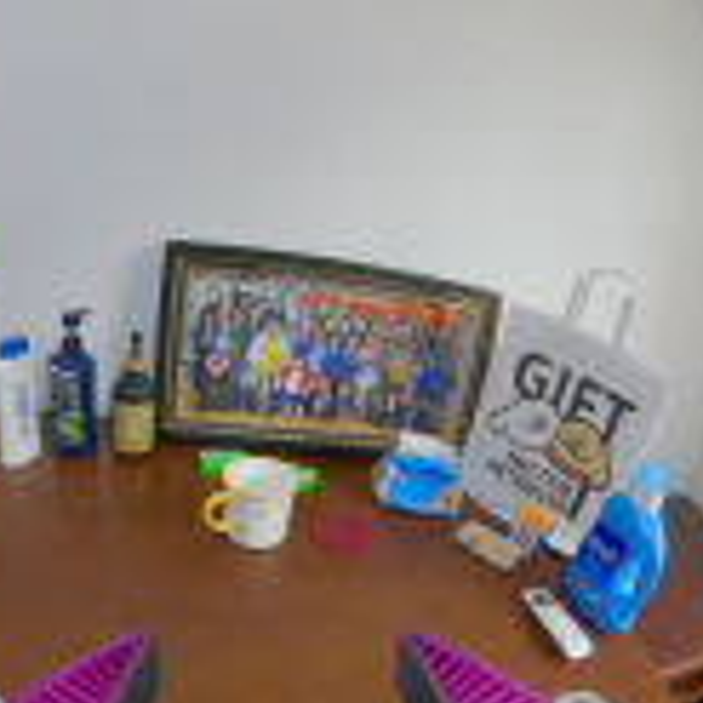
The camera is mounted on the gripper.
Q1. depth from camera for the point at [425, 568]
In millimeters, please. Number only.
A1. 635

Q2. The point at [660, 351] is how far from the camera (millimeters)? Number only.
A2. 1150

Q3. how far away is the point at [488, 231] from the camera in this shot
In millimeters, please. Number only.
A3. 946

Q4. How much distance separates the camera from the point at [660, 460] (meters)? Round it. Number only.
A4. 1.28

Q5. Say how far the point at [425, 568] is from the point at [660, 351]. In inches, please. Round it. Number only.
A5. 37

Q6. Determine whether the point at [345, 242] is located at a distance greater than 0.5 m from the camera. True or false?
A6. True

